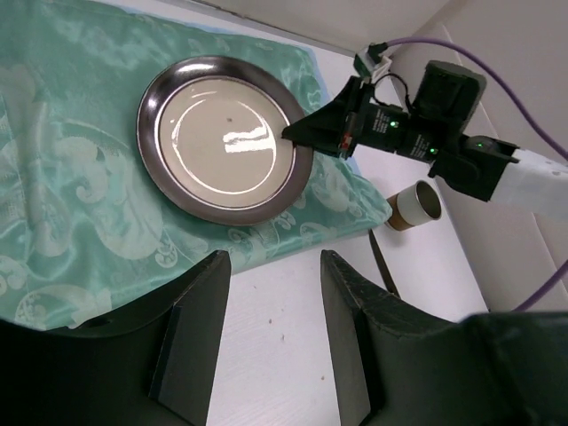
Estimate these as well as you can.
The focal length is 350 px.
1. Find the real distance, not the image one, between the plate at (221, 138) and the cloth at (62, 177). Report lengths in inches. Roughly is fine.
Approximately 7 in.
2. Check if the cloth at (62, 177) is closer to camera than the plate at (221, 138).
Yes.
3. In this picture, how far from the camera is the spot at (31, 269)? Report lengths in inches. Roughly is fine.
Approximately 12 in.
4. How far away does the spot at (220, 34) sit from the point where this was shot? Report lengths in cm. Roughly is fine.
Approximately 52 cm.
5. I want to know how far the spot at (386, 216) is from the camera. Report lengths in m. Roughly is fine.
Approximately 0.61 m.
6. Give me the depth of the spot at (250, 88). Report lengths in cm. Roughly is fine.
Approximately 46 cm.
